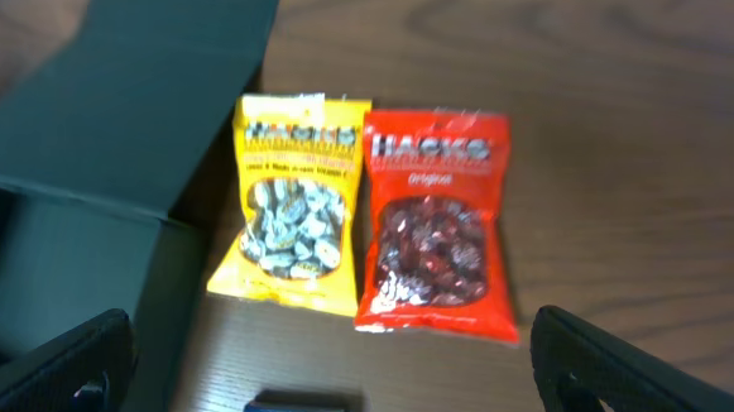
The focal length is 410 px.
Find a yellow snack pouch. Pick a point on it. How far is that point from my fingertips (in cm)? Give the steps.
Where the fingertips would meet: at (324, 340), depth ~ 9.5 cm
Yellow snack pouch: at (288, 263), depth ~ 30.5 cm
Forward = object depth - fingertip depth = 30.5 - 9.5 = 21.0 cm
Right of the fingertips ~ -2.7 cm
Down from the fingertips ~ 2.0 cm
Distance = sqrt(forward**2 + right**2 + down**2) = sqrt(21.0**2 + (-2.7)**2 + 2.0**2) = 21.3 cm
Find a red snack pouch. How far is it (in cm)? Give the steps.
Pixel: (435, 152)
Edges: (437, 329), (447, 113)
Size in the image = sqrt((447 - 437)**2 + (329 - 113)**2) = 216 px
True size ~ 16.1 cm
Distance = focal length * true size / size in the image = 410 * 16.1 / 216 = 30.6 cm
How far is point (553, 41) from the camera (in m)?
0.344
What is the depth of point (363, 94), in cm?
35.5
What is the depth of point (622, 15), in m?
0.342
